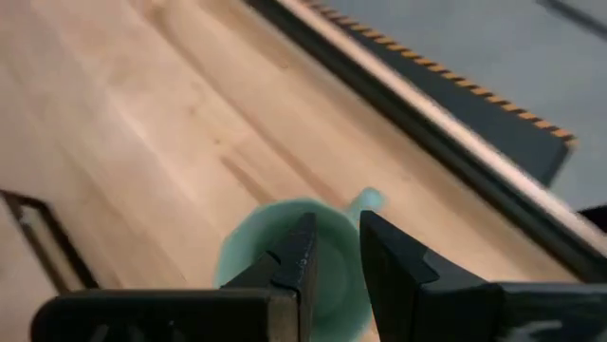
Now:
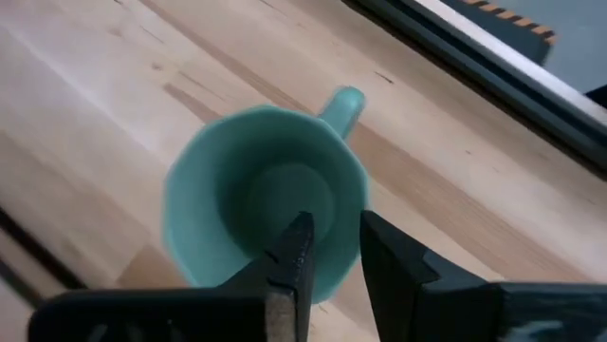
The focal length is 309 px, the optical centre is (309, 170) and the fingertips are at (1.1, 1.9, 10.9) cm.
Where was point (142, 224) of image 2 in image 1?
[181, 273]
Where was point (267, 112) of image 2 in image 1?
[307, 202]
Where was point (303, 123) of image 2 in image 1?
[331, 215]
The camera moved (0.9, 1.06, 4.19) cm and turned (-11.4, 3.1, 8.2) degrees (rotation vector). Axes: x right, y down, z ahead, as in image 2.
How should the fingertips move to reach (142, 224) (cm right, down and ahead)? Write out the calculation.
In image 1: (181, 273)
Lens distortion: small
Without the rotation = (181, 273) rotated by (11.4, -3.1, -8.2) degrees = (179, 227)
Disparity in x = 179 - 142 = 37 px
Pixels from centre = 179 - 309 = -130 px
Depth = (focal length * move right - pixels from centre * move ahead) / disparity = (309 * 0.9 - (-130) * 4.19) / 37 = (278.1 - (-544.7)) / 37 = 822.8 / 37 = 22.2 cm
Right of the camera = (x - centre x) * depth / focal length = (142 - 309) * 22.2 / 309 = -12.0 cm
Down from the camera = (y - centre y) * depth / focal length = (224 - 170) * 22.2 / 309 = 3.9 cm
From the fingertips = (right, down, depth) - fingertips = (-12.0, 3.9, 22.2) - (1.1, 1.9, 10.9) = (-13.1, 2.0, 11.3) cm
Between the fingers? no
